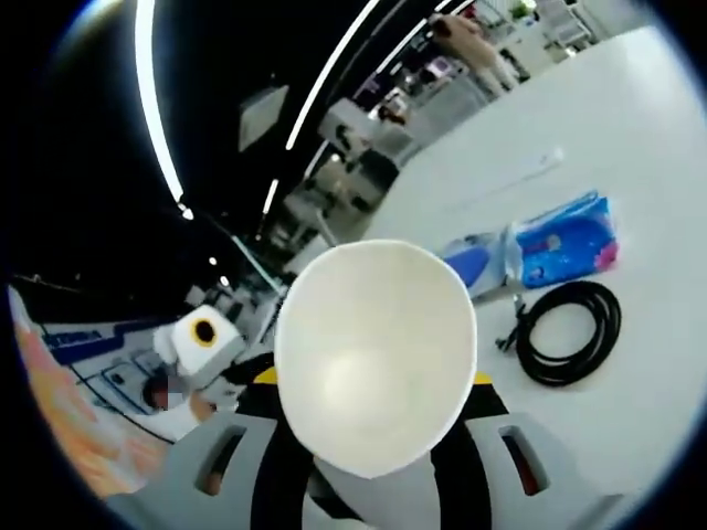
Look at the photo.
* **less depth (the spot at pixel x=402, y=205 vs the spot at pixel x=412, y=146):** The spot at pixel x=402, y=205.
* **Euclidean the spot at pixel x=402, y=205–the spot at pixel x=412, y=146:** 202 centimetres.
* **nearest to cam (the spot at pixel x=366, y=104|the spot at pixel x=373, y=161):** The spot at pixel x=366, y=104.
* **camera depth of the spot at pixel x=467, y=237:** 37 centimetres.
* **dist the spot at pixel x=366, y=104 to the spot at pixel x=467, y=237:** 358 centimetres.
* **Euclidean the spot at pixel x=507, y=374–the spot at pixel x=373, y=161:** 378 centimetres.
